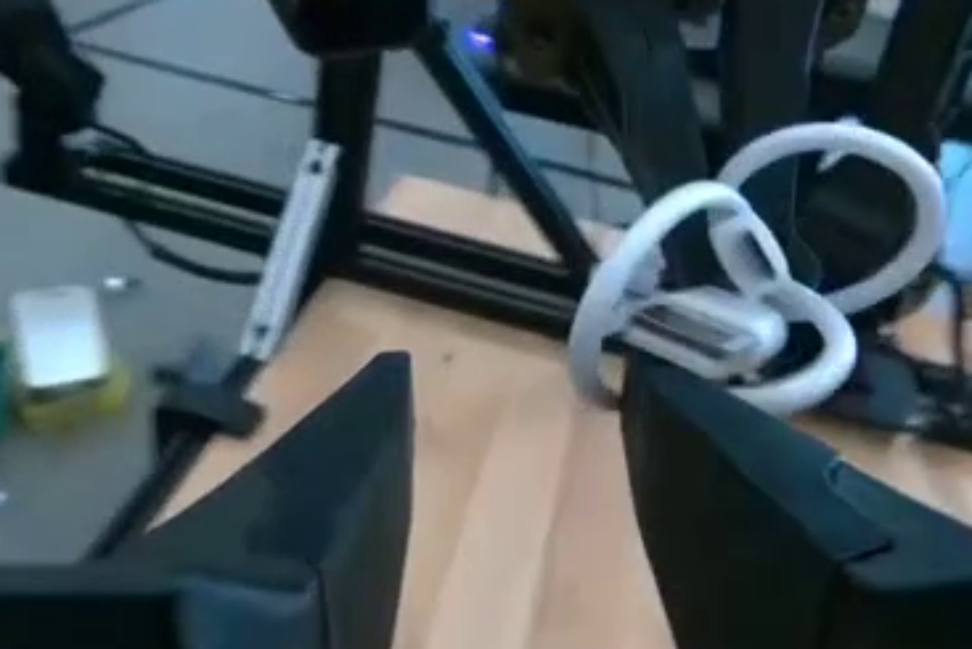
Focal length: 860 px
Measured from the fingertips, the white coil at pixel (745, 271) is 55 millimeters away.
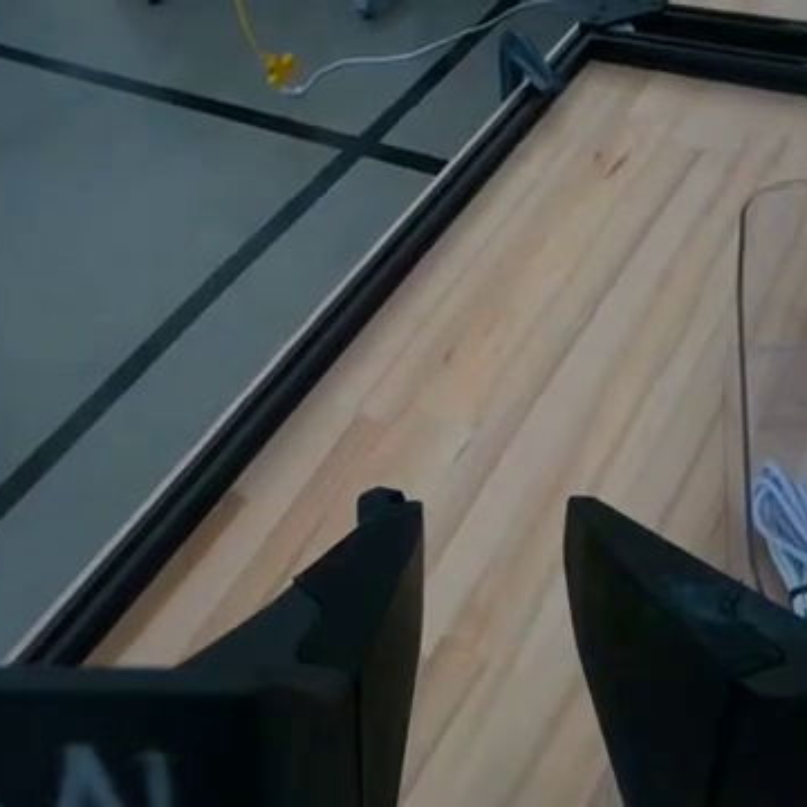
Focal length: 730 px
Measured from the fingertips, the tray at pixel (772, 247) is 439 millimeters away.
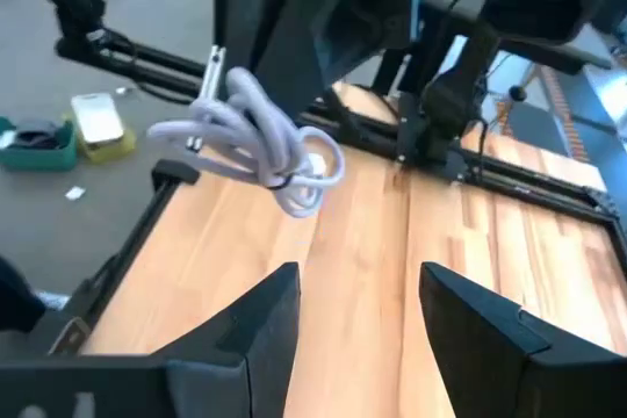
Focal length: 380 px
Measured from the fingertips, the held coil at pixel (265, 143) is 47 millimeters away.
